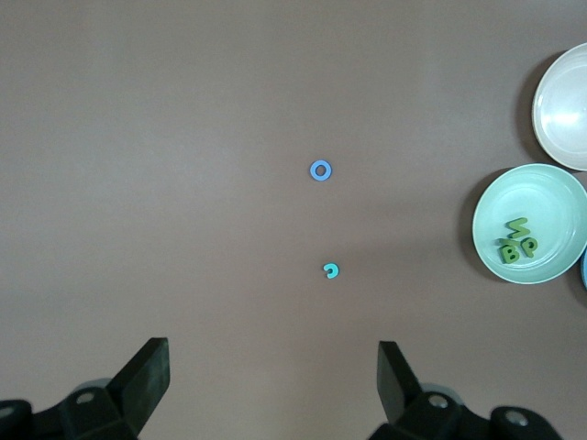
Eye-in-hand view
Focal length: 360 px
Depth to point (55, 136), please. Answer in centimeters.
56.6 cm
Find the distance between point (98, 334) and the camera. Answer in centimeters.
60.8 cm
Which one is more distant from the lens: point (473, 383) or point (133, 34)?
point (473, 383)
